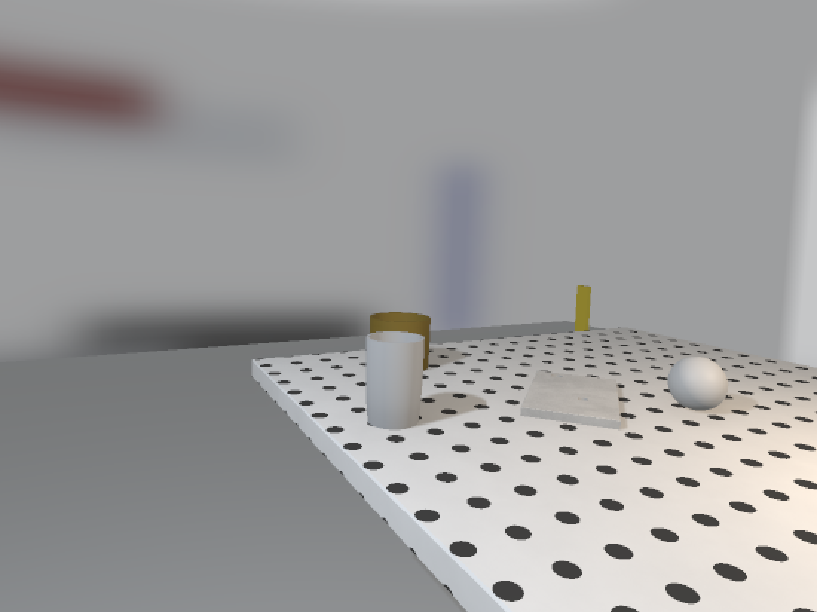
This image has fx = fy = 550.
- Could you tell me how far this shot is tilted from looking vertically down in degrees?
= 82
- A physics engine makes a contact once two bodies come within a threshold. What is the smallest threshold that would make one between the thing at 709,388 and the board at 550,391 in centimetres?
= 6.5
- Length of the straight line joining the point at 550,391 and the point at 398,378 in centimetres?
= 25.3
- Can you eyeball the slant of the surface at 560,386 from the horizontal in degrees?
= 0
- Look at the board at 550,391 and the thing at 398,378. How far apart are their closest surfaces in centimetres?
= 12.9
